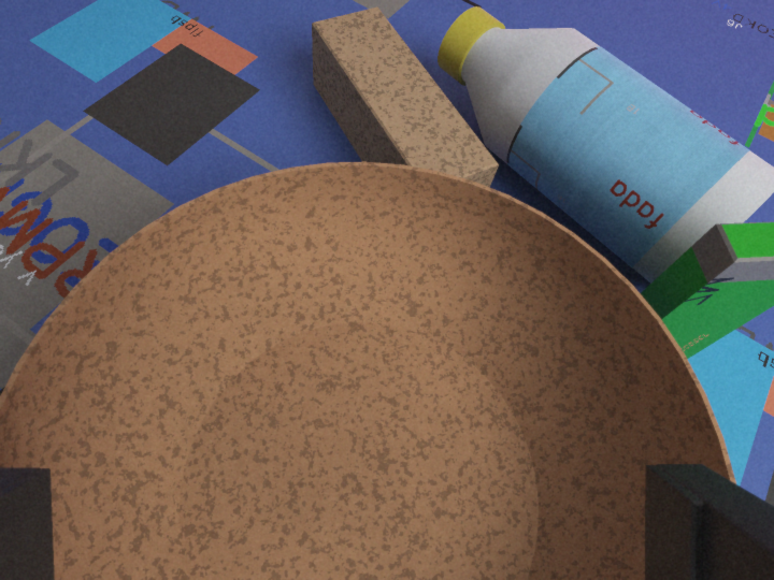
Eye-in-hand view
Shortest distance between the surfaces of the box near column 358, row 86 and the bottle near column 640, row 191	12 millimetres
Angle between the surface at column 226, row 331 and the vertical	46°
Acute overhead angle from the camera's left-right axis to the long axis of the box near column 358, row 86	62°
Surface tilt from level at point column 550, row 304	62°
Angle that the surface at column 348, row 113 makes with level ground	90°
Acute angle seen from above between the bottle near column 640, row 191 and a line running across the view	48°
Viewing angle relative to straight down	29°
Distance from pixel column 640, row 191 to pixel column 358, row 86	114 millimetres
